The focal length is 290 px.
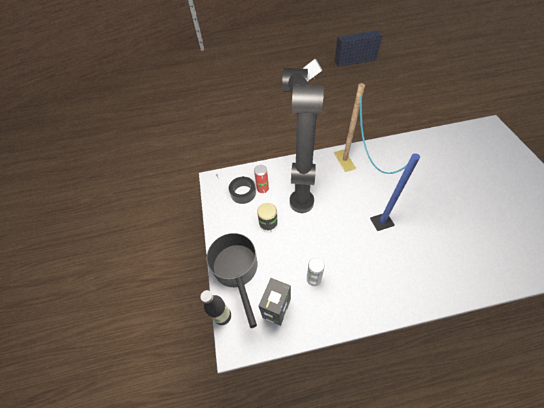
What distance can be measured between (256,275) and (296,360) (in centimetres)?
85.3

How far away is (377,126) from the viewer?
2604 millimetres

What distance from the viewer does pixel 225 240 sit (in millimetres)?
1071

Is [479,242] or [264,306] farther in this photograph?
[479,242]

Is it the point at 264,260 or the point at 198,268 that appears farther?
the point at 198,268

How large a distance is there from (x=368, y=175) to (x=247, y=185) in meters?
0.530

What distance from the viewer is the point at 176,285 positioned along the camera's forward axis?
1.893 meters

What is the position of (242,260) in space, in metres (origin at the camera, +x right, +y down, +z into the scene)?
(-0.110, 0.208, 1.084)

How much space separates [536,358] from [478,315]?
0.312m

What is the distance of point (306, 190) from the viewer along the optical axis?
43.03 inches

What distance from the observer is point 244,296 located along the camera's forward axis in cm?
90.4

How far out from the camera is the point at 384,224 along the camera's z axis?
1123 mm

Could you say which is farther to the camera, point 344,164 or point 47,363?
point 47,363

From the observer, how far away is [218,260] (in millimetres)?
1089

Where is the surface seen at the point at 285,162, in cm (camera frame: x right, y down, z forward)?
(6.1, -19.2, 134.4)

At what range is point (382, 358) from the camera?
1.603 meters

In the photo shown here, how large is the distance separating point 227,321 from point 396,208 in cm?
77.4
